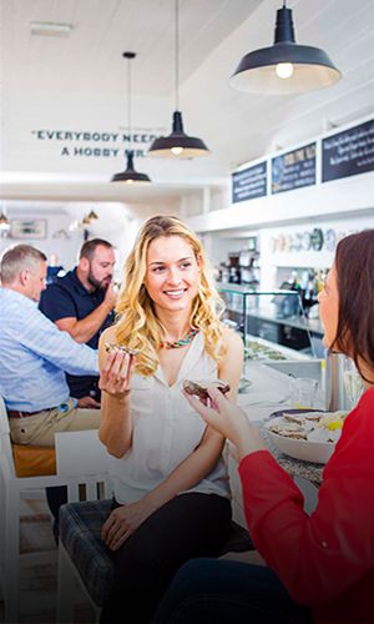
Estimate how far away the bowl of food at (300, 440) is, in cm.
181.1
